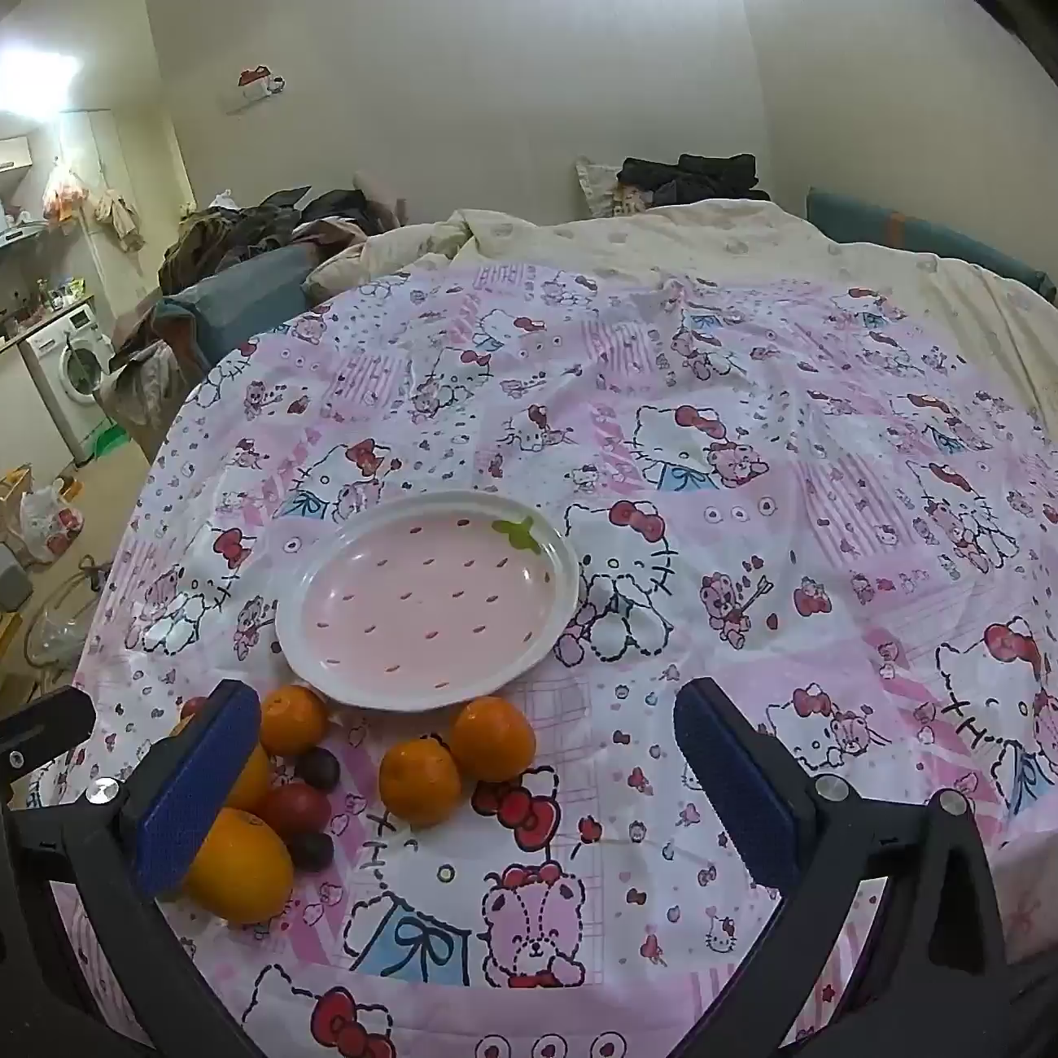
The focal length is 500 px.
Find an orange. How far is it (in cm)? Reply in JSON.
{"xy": [490, 740], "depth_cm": 22.2}
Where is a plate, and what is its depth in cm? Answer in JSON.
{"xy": [436, 596], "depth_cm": 34.7}
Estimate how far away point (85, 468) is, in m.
2.06
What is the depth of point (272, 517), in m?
0.43
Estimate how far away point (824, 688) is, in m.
0.22
